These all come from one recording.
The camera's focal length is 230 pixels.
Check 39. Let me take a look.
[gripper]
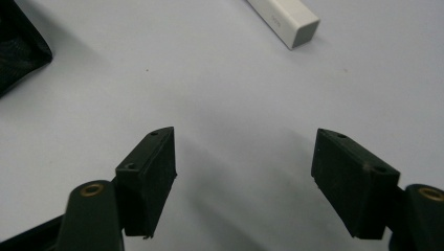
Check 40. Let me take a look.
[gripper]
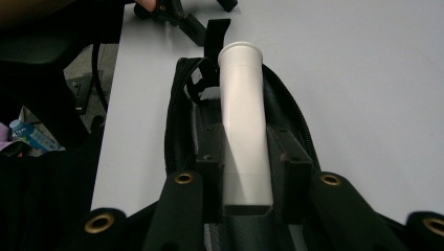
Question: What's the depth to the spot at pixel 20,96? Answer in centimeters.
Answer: 37.9

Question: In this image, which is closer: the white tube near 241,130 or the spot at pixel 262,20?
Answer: white tube near 241,130

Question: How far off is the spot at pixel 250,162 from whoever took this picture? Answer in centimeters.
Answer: 9.4

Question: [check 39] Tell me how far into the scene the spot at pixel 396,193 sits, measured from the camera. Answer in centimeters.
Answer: 6.4

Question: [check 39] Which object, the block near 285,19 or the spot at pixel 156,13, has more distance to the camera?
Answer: spot at pixel 156,13

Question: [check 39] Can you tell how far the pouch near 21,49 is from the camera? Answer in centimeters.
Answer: 14.2

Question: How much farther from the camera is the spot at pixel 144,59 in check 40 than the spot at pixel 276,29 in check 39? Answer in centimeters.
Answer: 14.0

